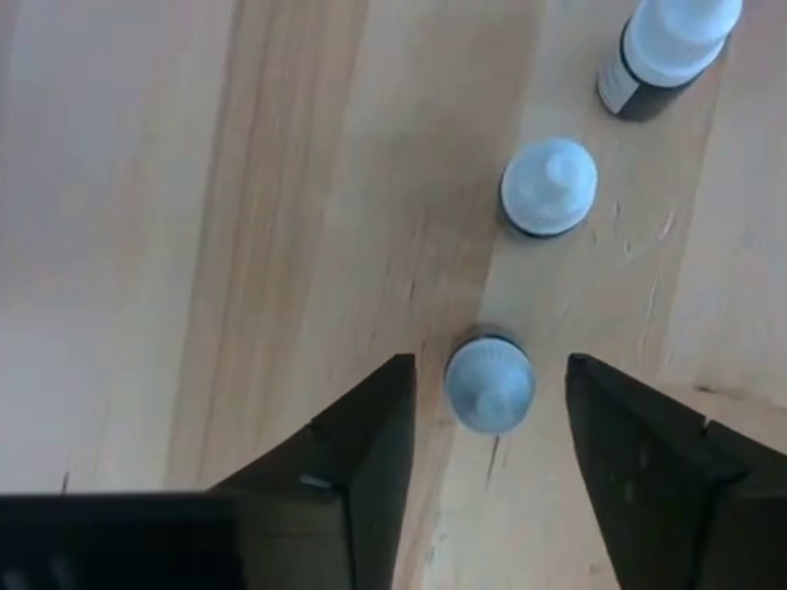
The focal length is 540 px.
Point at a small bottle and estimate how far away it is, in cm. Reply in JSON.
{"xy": [550, 172], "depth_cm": 9.1}
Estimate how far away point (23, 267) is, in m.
0.14
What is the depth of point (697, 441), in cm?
7.0
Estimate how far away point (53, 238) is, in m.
0.14
